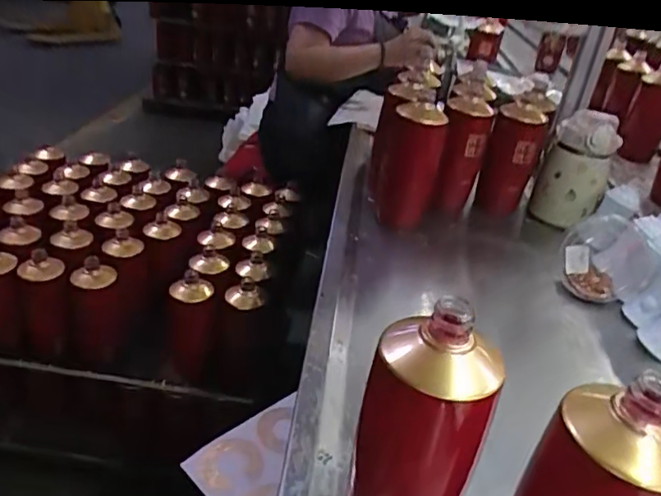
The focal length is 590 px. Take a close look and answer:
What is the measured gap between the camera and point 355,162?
1209 mm

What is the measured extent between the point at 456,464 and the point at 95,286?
2.594 ft

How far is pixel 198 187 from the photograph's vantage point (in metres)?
1.36

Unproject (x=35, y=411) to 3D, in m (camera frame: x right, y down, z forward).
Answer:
(-0.582, 0.322, 1.171)

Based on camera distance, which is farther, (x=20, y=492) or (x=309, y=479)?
(x=20, y=492)

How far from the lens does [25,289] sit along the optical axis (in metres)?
1.04

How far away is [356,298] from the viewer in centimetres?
82.2

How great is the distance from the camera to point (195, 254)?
1114 millimetres

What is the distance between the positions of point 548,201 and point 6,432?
1.15m

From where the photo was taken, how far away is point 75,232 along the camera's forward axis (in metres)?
1.12

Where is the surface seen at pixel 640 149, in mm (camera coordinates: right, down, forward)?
(738, -235, 1408)

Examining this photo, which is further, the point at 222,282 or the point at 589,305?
the point at 222,282

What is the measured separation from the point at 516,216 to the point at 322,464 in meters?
0.74

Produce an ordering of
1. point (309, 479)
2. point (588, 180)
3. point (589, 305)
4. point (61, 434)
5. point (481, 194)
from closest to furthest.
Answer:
point (309, 479), point (589, 305), point (588, 180), point (481, 194), point (61, 434)

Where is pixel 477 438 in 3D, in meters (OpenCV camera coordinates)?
(0.096, 0.124, 0.388)

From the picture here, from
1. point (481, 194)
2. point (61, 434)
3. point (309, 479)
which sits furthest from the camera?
point (61, 434)

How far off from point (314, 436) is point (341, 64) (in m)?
1.12

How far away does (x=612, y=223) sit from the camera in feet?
2.79

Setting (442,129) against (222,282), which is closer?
(442,129)

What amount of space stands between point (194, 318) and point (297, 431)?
575 mm

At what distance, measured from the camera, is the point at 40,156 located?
4.475 ft

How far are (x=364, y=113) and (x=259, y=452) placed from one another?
931 millimetres

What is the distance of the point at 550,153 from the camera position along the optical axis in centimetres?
103.2
